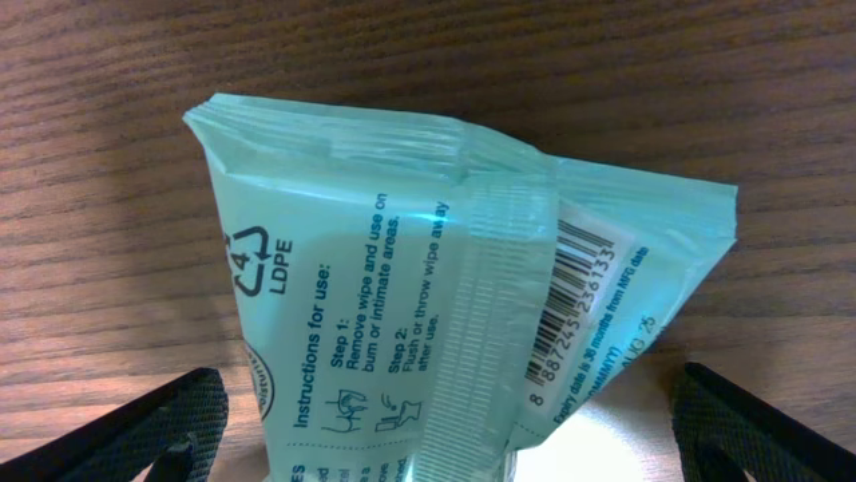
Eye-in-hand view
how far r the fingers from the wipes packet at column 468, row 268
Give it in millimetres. about 46 mm
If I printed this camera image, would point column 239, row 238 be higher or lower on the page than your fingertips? higher
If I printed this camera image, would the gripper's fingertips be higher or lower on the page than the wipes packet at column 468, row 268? lower
